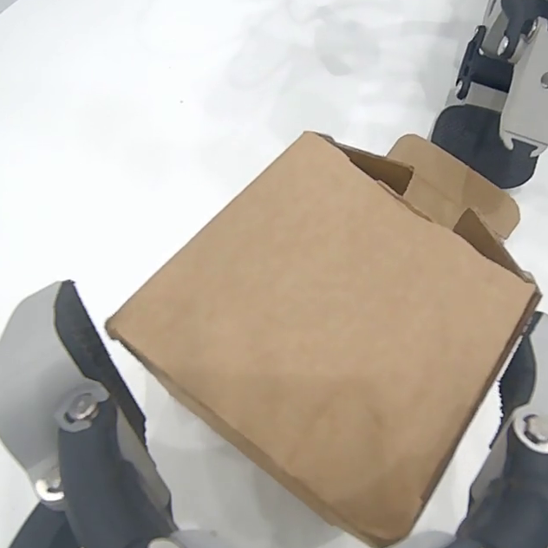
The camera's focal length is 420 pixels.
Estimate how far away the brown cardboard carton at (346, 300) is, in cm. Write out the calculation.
Physical span ≈ 8.0 cm
Edges: (228, 205), (477, 406)
Apparent span = √((477 − 228)² + (406 − 205)²) = 320 px
Depth = focal length × physical span / apparent span = 420 × 8.0 / 320 = 10.5 cm
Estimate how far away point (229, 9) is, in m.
0.263
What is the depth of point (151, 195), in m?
0.200
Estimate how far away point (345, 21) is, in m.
0.273
